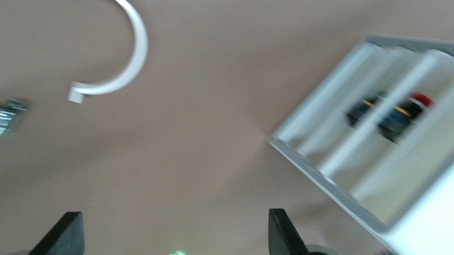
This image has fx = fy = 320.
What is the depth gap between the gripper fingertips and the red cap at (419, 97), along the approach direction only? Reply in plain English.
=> 29.3 cm from the fingertips.
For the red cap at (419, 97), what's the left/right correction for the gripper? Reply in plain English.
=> My estimate is 33.1 cm to the right.
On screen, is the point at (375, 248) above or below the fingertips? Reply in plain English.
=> In the frame, the point at (375, 248) is below the fingertips.
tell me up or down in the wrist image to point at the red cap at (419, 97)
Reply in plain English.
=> Move the hand up.
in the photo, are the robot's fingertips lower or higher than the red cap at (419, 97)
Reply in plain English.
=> In the photo, the robot's fingertips appear lower than the red cap at (419, 97).
